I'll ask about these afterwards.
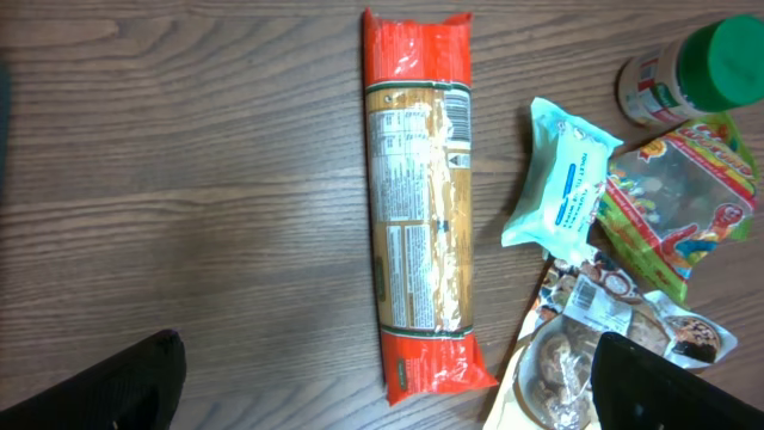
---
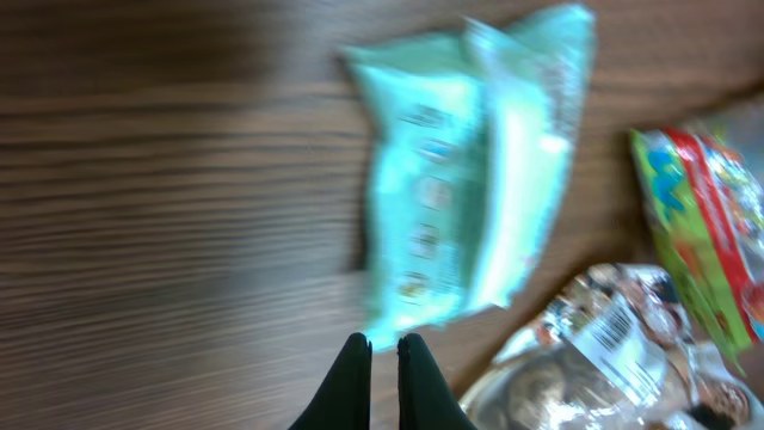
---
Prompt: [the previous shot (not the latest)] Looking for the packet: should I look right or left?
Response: right

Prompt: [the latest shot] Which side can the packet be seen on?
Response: right

